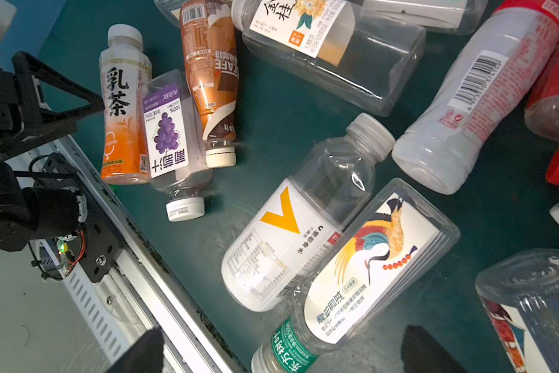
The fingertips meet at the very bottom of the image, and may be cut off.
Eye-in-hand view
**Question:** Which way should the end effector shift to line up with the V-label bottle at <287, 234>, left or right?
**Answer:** Right.

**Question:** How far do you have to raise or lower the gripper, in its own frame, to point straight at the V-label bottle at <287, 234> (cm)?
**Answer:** 5.8 centimeters down.

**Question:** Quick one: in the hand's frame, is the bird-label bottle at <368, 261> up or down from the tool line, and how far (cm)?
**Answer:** 6.1 centimeters down.

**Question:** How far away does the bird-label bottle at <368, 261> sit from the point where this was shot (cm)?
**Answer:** 21.6 centimeters.

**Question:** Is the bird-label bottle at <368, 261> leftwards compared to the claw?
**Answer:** No.

